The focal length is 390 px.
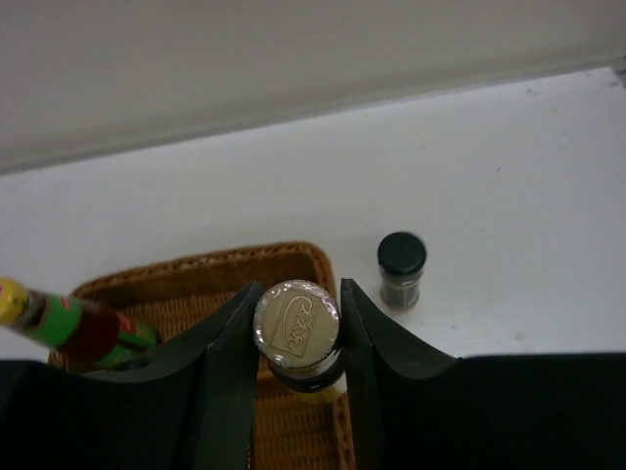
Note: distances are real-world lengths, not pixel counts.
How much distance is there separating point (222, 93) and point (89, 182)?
24.3 centimetres

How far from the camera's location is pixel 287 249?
395 mm

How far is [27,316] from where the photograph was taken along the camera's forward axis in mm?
270

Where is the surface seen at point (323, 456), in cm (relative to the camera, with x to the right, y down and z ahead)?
(0.9, 19.9, 34.4)

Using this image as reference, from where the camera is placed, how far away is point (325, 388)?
0.140 meters

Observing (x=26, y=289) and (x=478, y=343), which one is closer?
(x=26, y=289)

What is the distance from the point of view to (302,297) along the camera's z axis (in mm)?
124

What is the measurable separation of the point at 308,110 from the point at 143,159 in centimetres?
25.8

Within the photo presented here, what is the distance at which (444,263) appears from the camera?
1.383 ft

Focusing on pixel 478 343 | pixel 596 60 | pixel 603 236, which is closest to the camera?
pixel 478 343

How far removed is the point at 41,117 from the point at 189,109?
21.9 centimetres

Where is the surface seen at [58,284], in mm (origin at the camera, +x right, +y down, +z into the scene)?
(-329, 64, 497)

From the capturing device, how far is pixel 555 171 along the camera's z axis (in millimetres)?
454

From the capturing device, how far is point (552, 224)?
0.422 meters

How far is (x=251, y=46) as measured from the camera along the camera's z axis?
48.9 centimetres

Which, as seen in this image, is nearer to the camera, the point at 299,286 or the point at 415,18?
the point at 299,286

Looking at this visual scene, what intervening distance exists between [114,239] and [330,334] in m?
0.483

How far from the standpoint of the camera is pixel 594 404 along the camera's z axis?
31 mm

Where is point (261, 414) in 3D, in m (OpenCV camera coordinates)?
(-0.050, 0.173, 0.370)

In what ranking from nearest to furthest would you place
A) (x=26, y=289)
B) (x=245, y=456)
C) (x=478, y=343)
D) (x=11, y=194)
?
(x=245, y=456)
(x=26, y=289)
(x=478, y=343)
(x=11, y=194)

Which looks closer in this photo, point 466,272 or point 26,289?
point 26,289

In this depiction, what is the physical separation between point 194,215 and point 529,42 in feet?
1.625

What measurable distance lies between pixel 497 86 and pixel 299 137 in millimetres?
284
